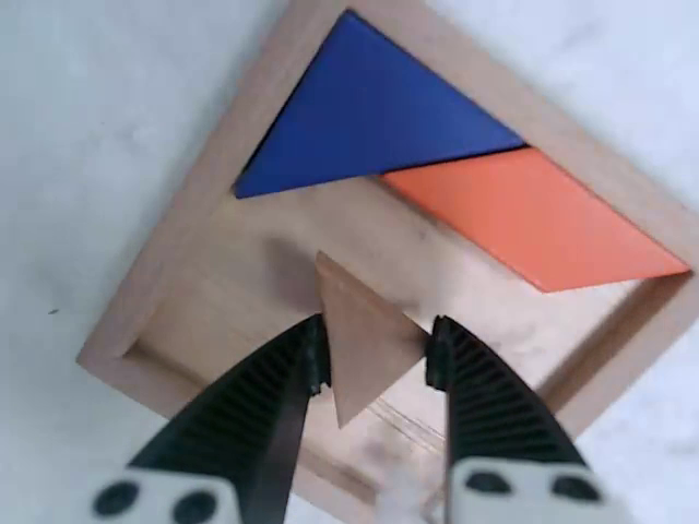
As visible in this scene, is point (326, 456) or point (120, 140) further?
point (326, 456)

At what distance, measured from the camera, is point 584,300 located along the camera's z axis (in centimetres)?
11.7

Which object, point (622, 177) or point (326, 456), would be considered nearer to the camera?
point (622, 177)

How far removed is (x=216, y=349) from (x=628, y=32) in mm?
112

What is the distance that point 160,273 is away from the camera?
0.11 metres

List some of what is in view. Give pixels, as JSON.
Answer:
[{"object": "plain wooden triangle", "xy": [366, 317]}, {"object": "orange parallelogram", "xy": [535, 218]}, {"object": "large blue triangle", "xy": [371, 109]}]

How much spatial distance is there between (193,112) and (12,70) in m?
0.03

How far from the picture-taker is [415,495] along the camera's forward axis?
144 mm

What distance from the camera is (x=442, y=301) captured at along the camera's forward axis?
0.12 m

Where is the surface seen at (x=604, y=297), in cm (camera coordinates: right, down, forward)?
(5.7, 0.8, 11.7)

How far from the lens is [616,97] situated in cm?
9.7

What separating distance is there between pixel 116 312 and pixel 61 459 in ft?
0.19

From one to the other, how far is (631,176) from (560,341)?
0.04 m

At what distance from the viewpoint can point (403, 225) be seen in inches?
4.26

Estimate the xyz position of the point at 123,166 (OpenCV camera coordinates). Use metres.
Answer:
(-0.049, -0.020, 0.103)

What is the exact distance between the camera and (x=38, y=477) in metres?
0.14

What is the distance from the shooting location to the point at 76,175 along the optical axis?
10.3 centimetres
